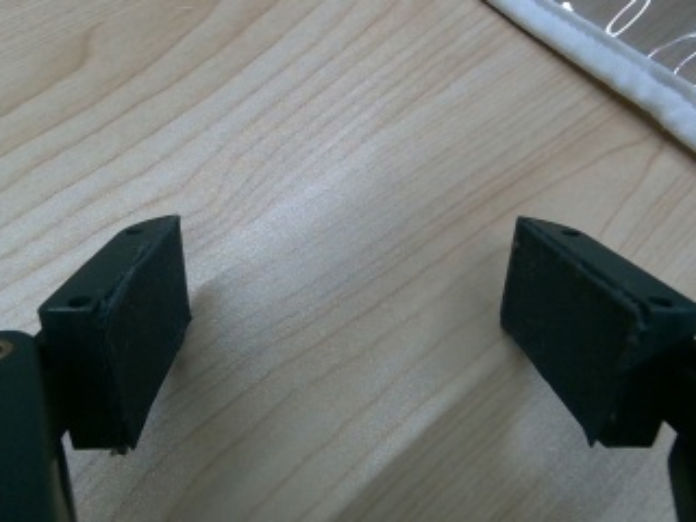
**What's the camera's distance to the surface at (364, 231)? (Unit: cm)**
11.4 cm

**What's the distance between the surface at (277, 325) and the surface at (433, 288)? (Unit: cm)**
3.6 cm

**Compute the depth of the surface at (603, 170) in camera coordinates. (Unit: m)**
0.127 m

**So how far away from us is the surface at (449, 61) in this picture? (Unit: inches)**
5.5 in

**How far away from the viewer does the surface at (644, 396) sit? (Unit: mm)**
70 mm

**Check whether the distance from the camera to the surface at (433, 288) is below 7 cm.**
no

